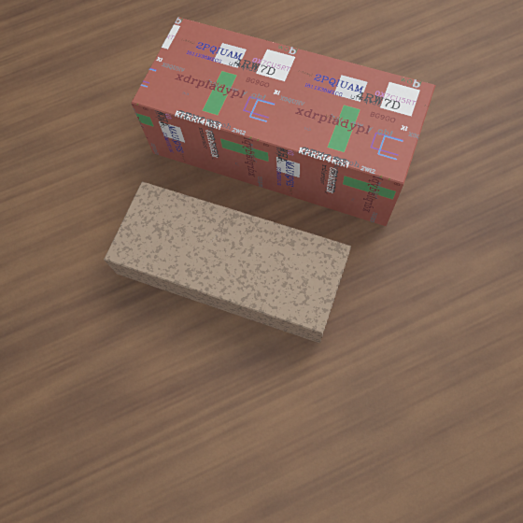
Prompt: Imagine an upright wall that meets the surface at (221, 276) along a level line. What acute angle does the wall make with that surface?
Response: around 90°

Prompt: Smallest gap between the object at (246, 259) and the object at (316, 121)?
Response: around 1.5 in

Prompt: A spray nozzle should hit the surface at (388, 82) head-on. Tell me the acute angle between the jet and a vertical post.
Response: around 0°

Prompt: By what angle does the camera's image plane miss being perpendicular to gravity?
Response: around 21°

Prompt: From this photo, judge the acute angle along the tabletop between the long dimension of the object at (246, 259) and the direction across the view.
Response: around 20°

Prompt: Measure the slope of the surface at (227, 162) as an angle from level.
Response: around 90°

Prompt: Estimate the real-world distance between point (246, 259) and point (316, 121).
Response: around 4.1 in

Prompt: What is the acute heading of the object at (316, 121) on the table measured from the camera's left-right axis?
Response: around 21°

